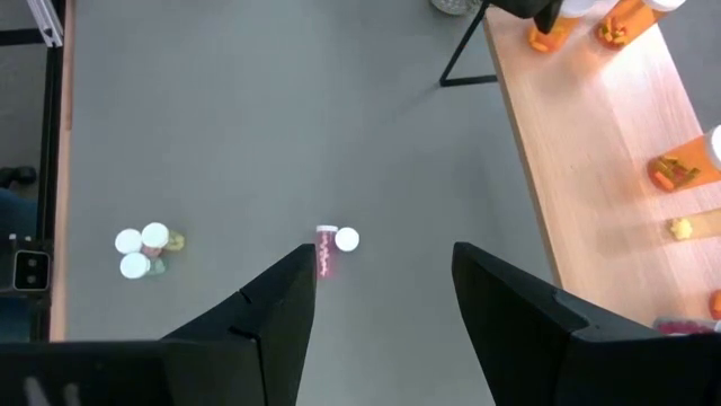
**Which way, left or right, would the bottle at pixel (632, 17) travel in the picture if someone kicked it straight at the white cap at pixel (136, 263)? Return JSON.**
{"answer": "left"}

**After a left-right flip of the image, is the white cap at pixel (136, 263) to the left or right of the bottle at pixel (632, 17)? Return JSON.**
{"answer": "right"}

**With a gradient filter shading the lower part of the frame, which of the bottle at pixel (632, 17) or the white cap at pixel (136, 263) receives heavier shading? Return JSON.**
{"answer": "the white cap"}

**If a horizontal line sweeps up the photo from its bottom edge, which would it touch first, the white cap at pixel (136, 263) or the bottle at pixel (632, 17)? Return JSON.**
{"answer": "the white cap"}

